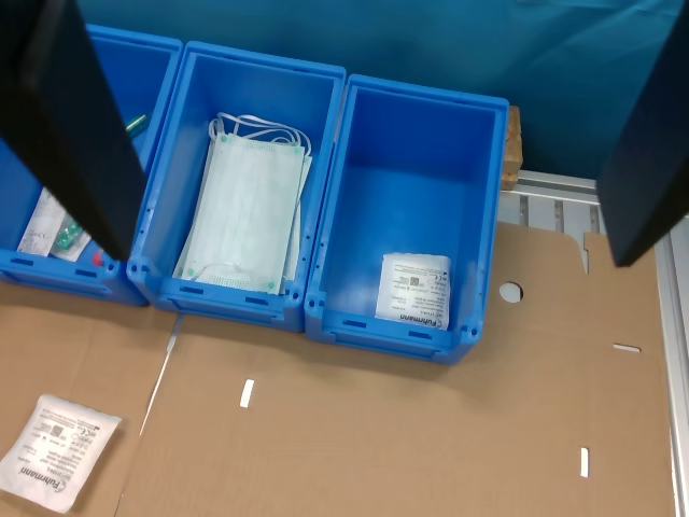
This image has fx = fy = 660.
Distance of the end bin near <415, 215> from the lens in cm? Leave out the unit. 70.6
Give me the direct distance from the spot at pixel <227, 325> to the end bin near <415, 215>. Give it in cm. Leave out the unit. 22.6
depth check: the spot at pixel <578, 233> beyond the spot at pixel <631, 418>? Yes
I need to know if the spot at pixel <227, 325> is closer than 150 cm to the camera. Yes
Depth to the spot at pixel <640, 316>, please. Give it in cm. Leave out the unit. 68.5
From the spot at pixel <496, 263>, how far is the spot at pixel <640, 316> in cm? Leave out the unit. 15.2
